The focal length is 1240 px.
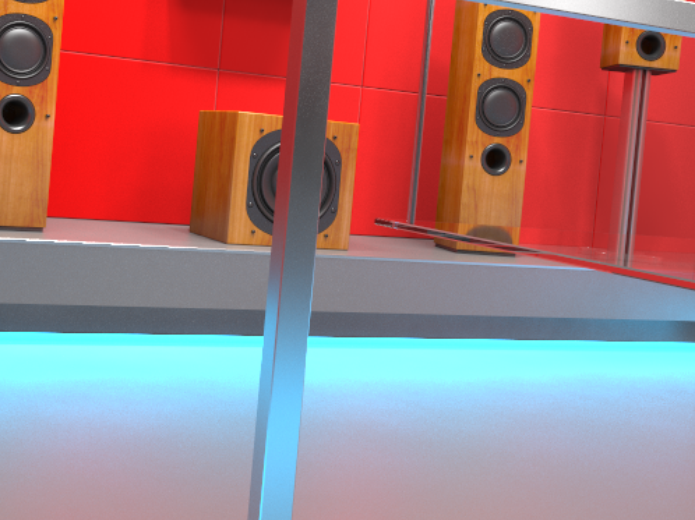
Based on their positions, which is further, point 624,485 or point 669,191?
point 669,191

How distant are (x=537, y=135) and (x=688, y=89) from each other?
2.33ft

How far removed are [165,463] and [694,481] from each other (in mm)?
923

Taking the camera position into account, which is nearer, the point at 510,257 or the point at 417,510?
the point at 417,510

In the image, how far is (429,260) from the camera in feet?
11.2

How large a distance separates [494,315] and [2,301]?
1350 mm

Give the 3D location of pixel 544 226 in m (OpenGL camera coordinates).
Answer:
(0.72, 0.12, -4.50)

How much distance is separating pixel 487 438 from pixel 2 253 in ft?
4.15

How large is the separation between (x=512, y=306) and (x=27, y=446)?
1.79 metres

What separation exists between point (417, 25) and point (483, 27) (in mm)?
514

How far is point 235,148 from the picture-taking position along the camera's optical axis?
3342mm

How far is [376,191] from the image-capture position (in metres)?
4.20

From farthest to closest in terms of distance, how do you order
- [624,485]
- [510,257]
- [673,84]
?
[673,84]
[510,257]
[624,485]

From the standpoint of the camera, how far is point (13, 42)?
3.13 meters

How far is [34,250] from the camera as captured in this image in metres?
2.98

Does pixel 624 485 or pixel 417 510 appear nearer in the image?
pixel 417 510

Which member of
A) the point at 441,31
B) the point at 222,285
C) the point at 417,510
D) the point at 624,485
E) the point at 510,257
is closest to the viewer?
the point at 417,510

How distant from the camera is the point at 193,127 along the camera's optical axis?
3.92m

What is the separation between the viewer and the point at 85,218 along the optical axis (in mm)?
3819

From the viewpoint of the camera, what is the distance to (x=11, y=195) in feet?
10.5

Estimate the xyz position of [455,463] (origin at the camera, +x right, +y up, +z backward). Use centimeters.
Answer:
(19, -36, -218)

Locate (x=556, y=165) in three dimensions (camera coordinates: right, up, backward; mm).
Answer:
(764, 347, -4484)

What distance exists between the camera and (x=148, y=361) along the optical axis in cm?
292
